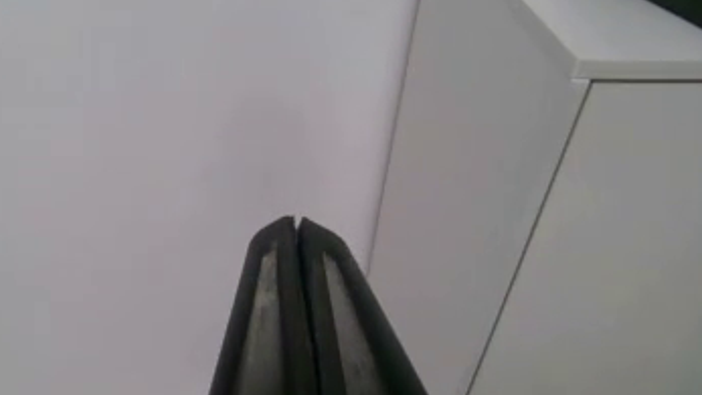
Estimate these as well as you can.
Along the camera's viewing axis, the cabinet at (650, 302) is 40cm out.
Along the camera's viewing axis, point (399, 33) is 55cm out.
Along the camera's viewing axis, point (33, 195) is 58cm out.
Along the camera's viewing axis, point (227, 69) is 55cm out.
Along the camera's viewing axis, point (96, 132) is 56cm out.
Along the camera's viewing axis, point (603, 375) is 44cm out.
